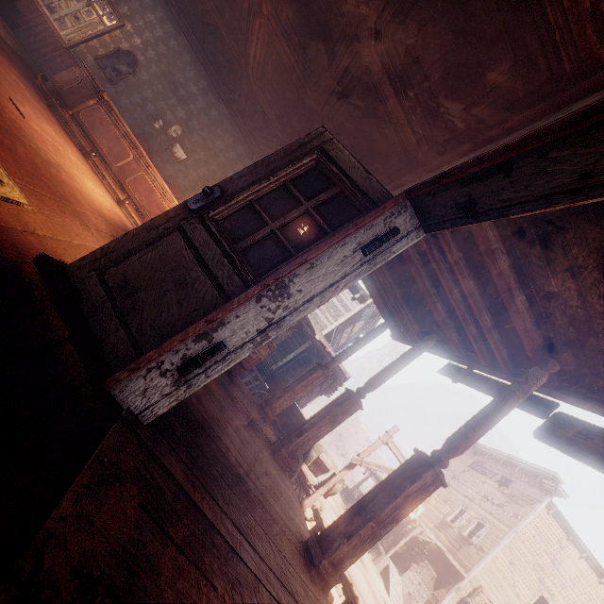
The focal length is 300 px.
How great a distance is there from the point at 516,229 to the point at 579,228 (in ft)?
1.94

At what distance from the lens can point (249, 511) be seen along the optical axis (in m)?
2.45

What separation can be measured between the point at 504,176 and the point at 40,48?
449 inches

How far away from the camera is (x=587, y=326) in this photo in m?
3.29

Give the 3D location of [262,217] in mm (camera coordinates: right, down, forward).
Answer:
(-282, -609, 2176)

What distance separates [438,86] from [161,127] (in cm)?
795

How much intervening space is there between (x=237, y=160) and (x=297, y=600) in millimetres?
9673

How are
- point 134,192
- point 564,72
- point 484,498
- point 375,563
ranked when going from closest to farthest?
point 564,72
point 134,192
point 375,563
point 484,498

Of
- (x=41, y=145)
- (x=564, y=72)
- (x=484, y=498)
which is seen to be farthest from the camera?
(x=484, y=498)

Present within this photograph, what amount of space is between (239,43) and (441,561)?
27908 mm

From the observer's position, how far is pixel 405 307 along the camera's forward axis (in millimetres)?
6461

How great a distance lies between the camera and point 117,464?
4.46ft

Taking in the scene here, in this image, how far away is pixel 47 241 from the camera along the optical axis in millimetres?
2115

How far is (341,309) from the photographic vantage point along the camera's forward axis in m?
14.4

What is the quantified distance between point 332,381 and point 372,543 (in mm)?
10502

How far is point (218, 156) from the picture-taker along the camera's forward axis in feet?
29.5

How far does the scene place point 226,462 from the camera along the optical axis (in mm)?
2676

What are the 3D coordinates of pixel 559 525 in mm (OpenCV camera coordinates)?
(15820, 13730, 18578)

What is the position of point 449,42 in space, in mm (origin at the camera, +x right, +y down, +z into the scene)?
(1449, -2542, 2963)

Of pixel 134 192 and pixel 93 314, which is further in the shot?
pixel 134 192

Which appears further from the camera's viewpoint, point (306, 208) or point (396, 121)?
point (396, 121)

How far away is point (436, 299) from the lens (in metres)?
5.29

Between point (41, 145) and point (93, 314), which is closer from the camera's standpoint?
point (93, 314)
